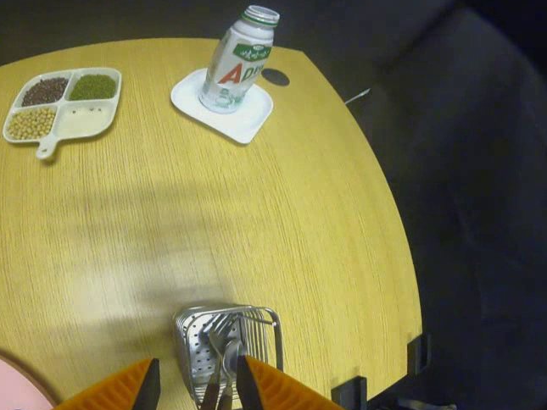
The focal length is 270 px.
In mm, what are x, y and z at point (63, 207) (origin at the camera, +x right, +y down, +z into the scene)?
(-227, -5, 236)

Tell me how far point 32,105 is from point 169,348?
16.48 inches

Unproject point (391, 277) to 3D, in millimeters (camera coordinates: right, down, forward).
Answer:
(210, 129, 423)

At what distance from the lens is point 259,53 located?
0.277 m

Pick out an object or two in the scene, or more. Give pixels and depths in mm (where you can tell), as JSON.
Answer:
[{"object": "wire cutlery holder", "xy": [241, 331]}, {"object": "bottle", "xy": [238, 62], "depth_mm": 287}]

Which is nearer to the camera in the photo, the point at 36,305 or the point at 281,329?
the point at 36,305

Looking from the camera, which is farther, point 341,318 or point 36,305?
point 341,318

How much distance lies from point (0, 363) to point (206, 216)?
0.310m

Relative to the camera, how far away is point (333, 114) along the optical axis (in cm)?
54.1

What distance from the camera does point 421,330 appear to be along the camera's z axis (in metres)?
0.423

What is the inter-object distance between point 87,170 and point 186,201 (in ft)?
0.425

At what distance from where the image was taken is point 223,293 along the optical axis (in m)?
0.280

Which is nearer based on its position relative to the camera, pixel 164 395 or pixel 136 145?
pixel 164 395

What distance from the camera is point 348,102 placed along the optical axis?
2.221 ft

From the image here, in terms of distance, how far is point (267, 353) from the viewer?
0.882 feet

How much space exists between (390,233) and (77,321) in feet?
1.625

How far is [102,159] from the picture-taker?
28.2 cm

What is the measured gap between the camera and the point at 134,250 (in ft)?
0.841
